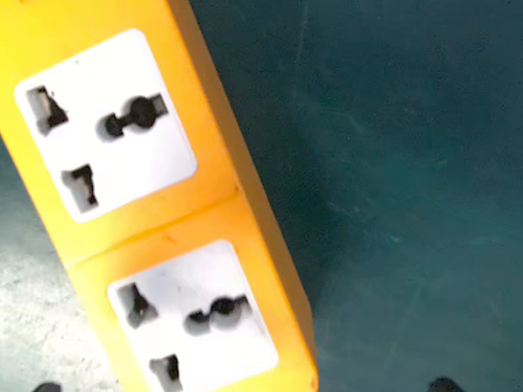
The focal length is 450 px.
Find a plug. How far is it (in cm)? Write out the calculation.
Location: (98, 109)
Edge pixels: (40, 155), (170, 98)
Apparent size = √((170 - 40)² + (155 - 98)²) = 142 px
Physical size ≈ 3.4 cm
Depth = focal length × physical size / apparent size = 450 × 3.4 / 142 = 10.8 cm
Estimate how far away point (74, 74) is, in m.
0.102
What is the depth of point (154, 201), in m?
0.108
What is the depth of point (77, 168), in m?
0.109
